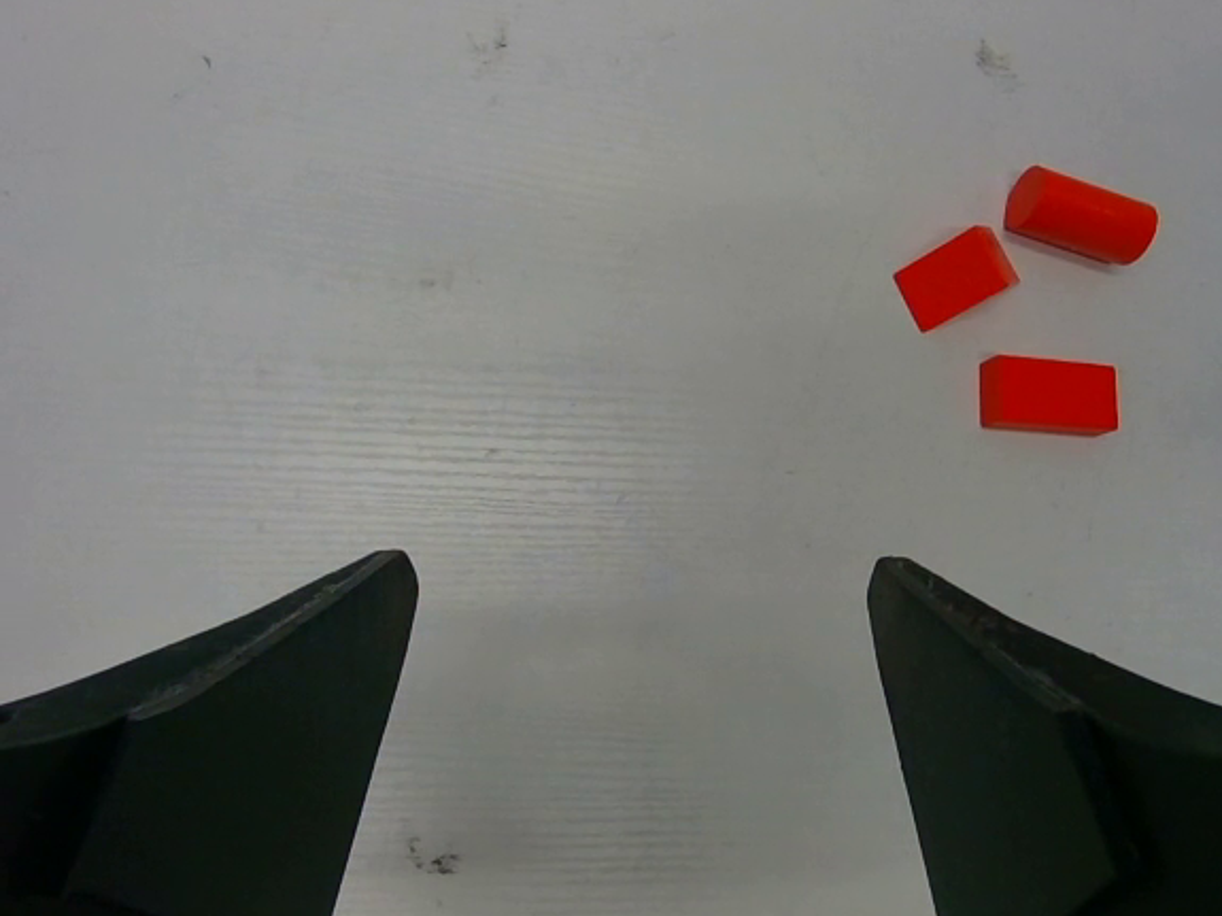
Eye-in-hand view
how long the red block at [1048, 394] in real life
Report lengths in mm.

around 52 millimeters

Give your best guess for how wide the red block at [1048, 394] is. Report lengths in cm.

around 2.7 centimeters

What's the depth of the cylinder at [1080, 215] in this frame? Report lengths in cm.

around 30.4 centimeters

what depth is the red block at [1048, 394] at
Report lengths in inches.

around 11.9 inches

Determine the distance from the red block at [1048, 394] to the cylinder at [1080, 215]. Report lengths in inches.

around 2.7 inches

